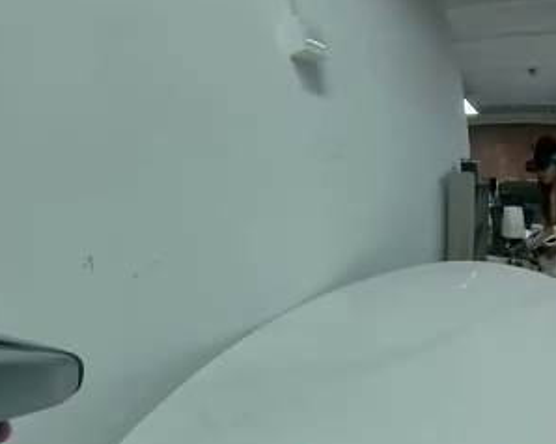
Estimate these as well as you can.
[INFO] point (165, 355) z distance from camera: 0.39 m
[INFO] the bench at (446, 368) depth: 0.33 m
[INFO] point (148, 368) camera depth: 0.36 m
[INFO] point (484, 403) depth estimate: 0.25 m
